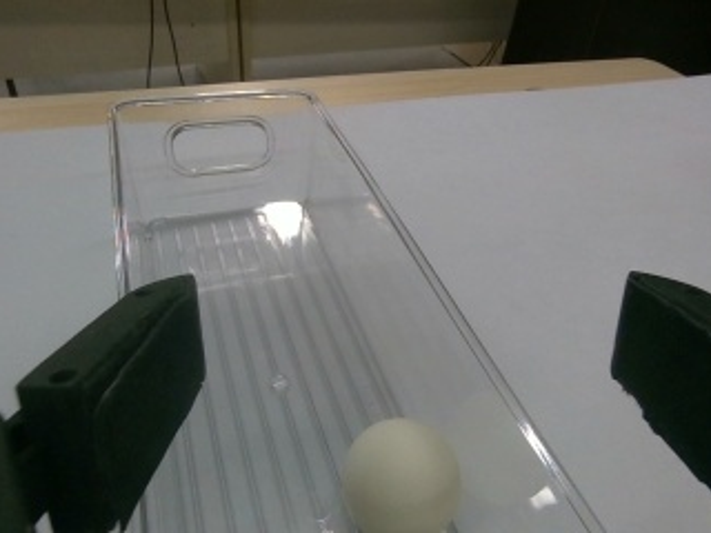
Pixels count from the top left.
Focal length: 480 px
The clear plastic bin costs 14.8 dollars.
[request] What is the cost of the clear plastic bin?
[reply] The clear plastic bin costs 14.8 dollars.
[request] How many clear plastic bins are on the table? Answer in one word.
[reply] One
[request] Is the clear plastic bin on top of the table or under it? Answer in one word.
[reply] On
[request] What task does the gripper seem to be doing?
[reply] It seems to be picking up a ball from a clear plastic bin or placing it there.
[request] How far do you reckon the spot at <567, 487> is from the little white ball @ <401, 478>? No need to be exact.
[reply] 47 millimetres
